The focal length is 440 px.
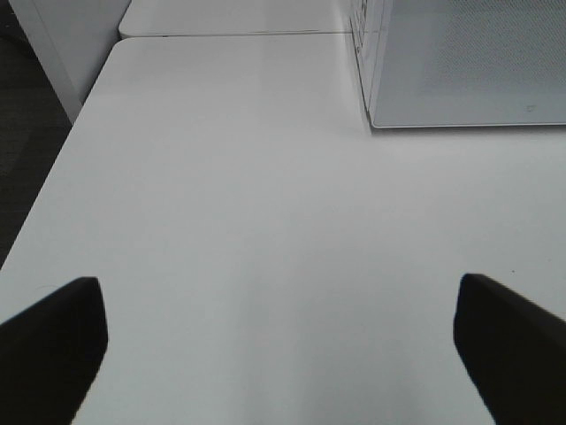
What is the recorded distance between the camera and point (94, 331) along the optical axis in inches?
4.45

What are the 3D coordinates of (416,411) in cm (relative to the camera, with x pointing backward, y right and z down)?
(-31.5, 9.7, 15.6)

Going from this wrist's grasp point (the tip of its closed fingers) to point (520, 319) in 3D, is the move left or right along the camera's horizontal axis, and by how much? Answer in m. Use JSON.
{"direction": "right", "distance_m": 0.051}

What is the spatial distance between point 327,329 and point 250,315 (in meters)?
0.065

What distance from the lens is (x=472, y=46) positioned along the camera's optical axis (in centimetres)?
41.8

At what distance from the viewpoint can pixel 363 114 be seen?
52.9 centimetres

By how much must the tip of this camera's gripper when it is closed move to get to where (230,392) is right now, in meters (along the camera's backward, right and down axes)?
(-0.209, -0.038, 0.118)

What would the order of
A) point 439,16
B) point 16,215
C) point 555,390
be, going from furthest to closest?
1. point 16,215
2. point 439,16
3. point 555,390

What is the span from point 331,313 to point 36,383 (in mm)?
298

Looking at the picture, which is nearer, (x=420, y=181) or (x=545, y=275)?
(x=545, y=275)

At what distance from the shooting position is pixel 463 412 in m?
0.313

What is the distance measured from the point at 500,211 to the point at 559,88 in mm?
151

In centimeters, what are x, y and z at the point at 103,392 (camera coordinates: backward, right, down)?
(-33.6, -13.5, 15.2)

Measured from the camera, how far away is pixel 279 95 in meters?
0.563

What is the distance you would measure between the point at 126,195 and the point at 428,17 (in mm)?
345

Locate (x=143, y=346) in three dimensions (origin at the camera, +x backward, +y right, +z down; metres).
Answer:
(-0.357, -0.112, 0.125)

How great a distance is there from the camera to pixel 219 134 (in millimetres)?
520

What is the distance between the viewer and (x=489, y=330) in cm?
10.5

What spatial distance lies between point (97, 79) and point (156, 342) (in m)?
0.404

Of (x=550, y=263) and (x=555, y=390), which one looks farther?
(x=550, y=263)

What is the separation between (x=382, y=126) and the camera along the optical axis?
492mm

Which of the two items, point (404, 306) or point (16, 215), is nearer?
point (404, 306)

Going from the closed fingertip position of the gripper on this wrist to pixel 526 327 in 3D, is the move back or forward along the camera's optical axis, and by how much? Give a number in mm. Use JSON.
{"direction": "back", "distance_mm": 29}

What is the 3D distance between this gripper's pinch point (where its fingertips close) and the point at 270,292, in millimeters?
267

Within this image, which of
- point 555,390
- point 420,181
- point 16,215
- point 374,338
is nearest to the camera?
point 555,390

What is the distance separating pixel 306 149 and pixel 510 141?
224 millimetres

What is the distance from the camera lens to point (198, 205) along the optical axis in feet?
1.478
